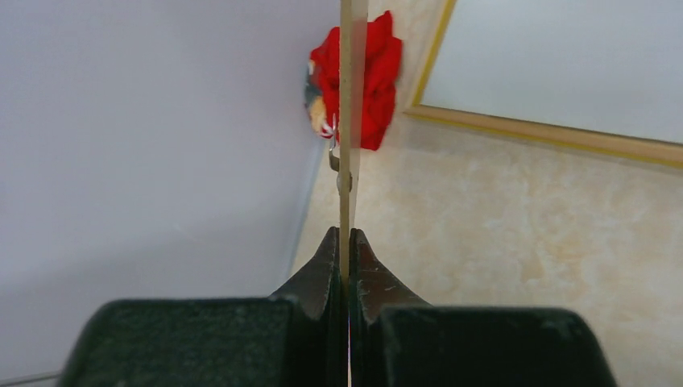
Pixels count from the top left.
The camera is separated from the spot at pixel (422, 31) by 24.6 in.
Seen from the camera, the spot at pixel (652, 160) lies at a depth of 14.6 in.
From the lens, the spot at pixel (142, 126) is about 21.9 in away.
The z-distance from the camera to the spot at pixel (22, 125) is 18.2 in.
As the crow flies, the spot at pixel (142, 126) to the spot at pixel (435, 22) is 20.6 in.
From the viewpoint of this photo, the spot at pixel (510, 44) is 19.9 in away.
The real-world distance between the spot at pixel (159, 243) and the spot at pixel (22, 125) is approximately 10.0 in.
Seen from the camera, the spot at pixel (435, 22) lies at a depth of 23.9 in.
